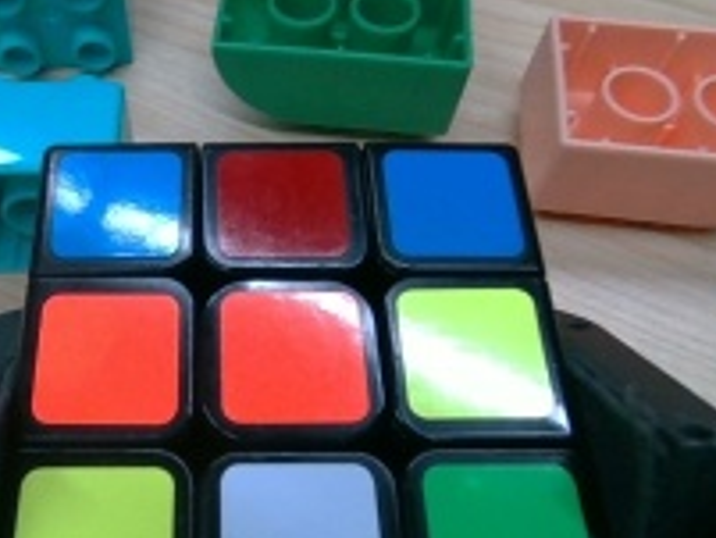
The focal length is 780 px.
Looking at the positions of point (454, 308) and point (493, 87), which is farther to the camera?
point (493, 87)

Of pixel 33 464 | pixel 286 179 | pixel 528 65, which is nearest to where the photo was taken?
pixel 33 464

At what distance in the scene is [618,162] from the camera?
0.145 meters

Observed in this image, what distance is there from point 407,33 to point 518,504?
10.1 centimetres

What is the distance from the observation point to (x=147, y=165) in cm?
9.0

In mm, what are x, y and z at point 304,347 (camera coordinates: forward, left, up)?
(83, 6, -8)

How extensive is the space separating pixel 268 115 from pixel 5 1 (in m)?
0.057

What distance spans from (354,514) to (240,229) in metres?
0.034

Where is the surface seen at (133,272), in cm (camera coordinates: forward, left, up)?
(8.4, 2.5, 0.0)

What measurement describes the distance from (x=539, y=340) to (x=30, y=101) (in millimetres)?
87

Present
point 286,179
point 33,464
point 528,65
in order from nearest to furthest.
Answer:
point 33,464, point 286,179, point 528,65

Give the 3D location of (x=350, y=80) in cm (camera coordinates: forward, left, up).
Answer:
(15.0, 0.2, 3.6)

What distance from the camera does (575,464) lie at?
81 mm

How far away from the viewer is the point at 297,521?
0.240 feet

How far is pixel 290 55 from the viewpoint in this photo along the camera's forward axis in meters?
0.145

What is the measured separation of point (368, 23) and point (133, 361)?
0.095 metres

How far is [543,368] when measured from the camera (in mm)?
86

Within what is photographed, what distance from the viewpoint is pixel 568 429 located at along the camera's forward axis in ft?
0.271

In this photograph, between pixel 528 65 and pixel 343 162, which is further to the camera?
pixel 528 65

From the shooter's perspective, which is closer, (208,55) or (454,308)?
(454,308)

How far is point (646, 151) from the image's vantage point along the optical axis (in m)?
0.142

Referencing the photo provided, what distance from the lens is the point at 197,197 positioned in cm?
9.0
